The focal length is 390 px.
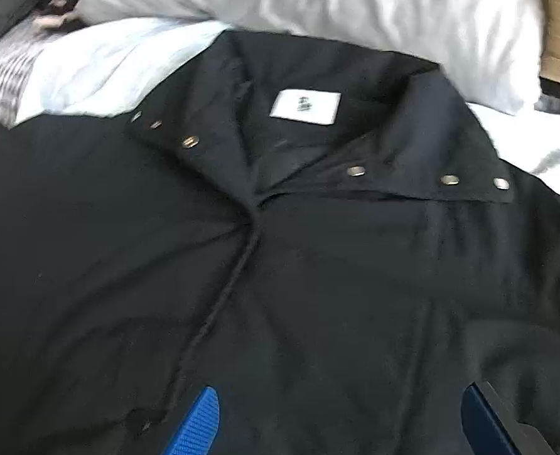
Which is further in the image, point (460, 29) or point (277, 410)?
point (460, 29)

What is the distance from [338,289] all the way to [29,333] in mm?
216

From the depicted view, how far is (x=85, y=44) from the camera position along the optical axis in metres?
0.482

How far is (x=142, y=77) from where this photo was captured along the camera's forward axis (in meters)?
0.447

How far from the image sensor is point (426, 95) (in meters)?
0.325

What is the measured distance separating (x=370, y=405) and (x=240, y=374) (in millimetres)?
77

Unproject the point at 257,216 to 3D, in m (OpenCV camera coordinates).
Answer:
(-0.017, -0.008, 0.292)

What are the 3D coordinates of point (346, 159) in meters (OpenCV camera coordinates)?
(0.055, -0.058, 0.324)

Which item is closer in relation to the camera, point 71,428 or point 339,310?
point 71,428

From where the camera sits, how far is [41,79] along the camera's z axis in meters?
0.475

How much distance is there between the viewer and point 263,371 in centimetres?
21.6

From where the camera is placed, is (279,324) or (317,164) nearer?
(279,324)

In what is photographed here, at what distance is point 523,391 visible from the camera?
18.0 centimetres

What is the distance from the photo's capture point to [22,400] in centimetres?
18.8

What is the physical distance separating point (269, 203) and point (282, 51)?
7.36 inches

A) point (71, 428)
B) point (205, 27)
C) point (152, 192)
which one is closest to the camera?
point (71, 428)

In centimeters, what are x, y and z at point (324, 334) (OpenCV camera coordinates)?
(2.6, 6.5, 22.8)

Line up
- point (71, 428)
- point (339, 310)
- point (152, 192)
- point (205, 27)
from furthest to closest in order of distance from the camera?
1. point (205, 27)
2. point (152, 192)
3. point (339, 310)
4. point (71, 428)

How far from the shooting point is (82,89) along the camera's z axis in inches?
17.69

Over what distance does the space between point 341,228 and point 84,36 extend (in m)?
0.504

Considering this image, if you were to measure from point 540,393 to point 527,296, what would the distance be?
0.087 m

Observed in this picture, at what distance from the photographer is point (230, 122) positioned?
0.362 metres

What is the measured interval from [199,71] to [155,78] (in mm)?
106
